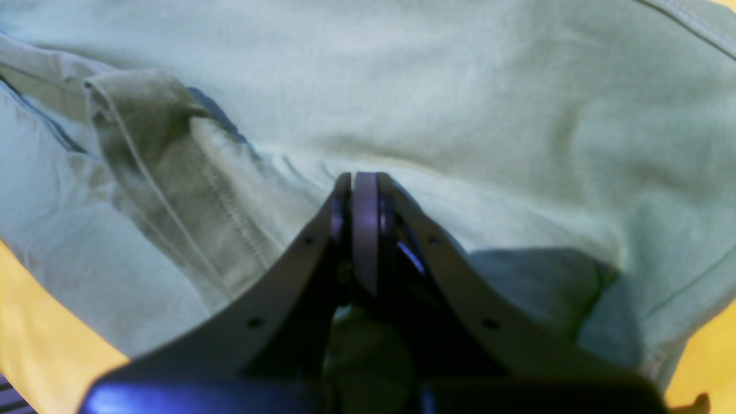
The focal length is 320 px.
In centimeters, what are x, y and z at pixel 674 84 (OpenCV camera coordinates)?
(10.9, -4.4, 11.0)

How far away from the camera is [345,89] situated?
0.134m

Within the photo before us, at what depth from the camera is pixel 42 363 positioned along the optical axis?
0.153 m

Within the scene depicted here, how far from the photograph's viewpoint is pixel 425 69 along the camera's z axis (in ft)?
0.427

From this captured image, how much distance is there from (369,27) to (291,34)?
0.123 ft

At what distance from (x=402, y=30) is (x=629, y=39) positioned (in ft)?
0.273

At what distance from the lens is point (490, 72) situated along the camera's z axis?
123mm

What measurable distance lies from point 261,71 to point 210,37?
34 millimetres

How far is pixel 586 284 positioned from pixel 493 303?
61 mm

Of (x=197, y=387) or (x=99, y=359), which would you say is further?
(x=99, y=359)

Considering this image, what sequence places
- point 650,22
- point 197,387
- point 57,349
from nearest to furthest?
point 197,387
point 650,22
point 57,349

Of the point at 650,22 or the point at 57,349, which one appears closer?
the point at 650,22

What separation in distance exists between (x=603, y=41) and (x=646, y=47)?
0.014m

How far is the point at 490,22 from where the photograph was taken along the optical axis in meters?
0.122

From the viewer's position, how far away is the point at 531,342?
5.4cm

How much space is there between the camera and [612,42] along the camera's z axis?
0.114 meters

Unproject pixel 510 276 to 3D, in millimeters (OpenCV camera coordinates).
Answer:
(47, 23, 105)

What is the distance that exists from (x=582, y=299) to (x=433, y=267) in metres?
0.063

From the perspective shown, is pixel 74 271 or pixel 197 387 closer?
pixel 197 387

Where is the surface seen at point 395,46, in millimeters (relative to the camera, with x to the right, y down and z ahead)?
(11, -67, 131)

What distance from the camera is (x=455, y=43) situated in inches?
4.97

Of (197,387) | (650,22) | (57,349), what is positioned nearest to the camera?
(197,387)

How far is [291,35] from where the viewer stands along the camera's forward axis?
14.4 centimetres
